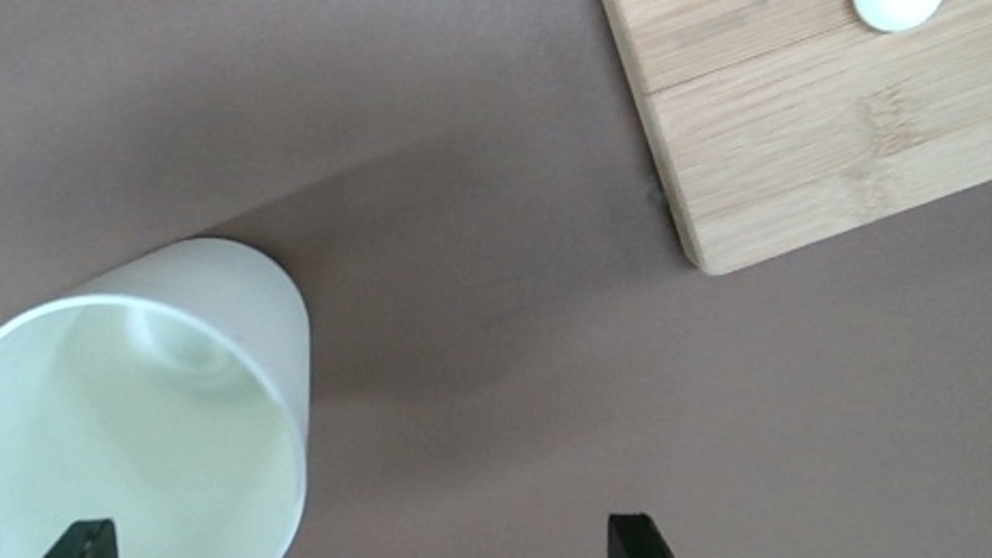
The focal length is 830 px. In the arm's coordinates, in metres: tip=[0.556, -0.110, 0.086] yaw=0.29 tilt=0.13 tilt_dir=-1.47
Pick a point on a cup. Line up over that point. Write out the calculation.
Cup: pixel (138, 400)
Spot straight below the gripper: (385, 350)
Error right in the image ~ -0.070 m
Error up in the image ~ -0.008 m
Image right, in the arm's axes = (cos(yaw), sin(yaw)) = (cos(0.29), sin(0.29)) = (0.958, 0.286)
Image up, in the arm's axes = (-sin(yaw), cos(yaw)) = (-0.286, 0.958)
Move = error right * image right + error up * image up = -0.070 * (0.958, 0.286) + (-0.008) * (-0.286, 0.958) = (-0.065, -0.028) m
Goal = tip + move = (0.556, -0.110) + (-0.065, -0.028) = (0.491, -0.138) m
Length of the move = sqrt((-0.065)**2 + (-0.028)**2) = 0.071 m
Lined up before the move (within 0.02 m)? 0.071 >= 0.02, so no
